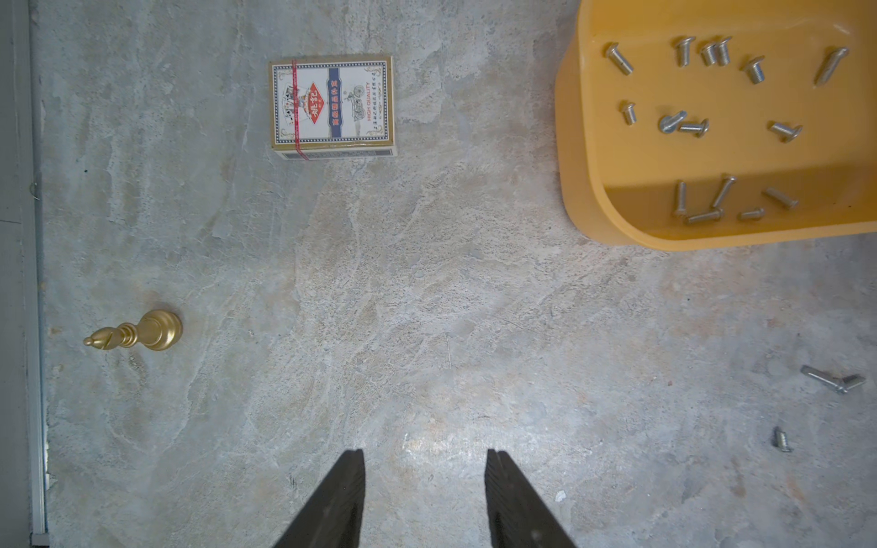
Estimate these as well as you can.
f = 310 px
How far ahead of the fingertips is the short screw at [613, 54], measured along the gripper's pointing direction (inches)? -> about 8.0 inches
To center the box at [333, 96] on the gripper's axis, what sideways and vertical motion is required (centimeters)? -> 6.5 centimeters to the left / 10.3 centimeters up
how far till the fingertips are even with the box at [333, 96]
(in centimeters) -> about 18.4 centimeters
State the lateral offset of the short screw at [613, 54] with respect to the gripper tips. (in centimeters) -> 13.3 centimeters to the right
